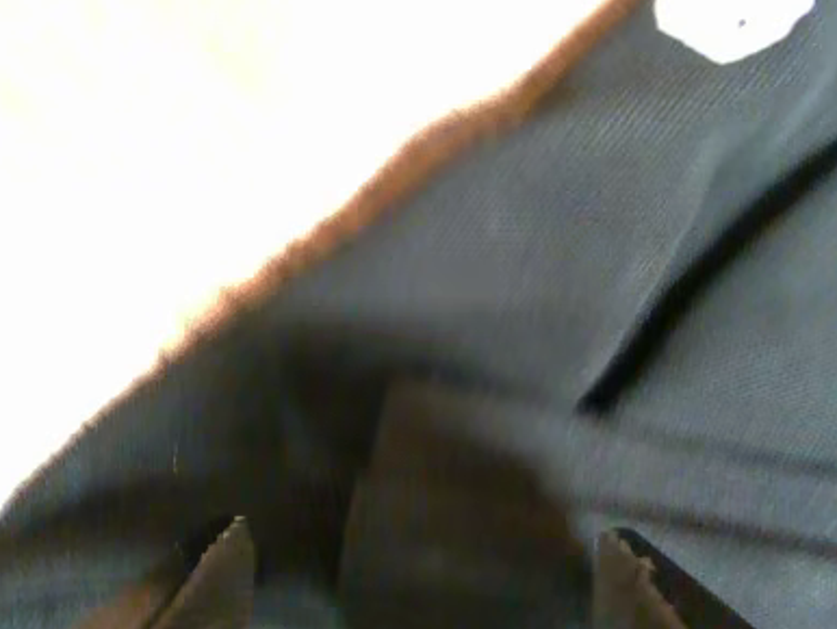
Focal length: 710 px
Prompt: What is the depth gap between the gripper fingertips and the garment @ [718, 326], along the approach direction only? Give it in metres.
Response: 0.030 m

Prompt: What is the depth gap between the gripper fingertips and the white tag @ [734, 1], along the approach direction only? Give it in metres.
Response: 0.038 m

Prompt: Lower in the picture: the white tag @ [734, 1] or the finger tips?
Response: the finger tips

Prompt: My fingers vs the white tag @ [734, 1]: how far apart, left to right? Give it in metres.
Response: 0.044 m to the right

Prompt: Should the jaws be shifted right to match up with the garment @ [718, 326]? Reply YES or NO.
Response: YES

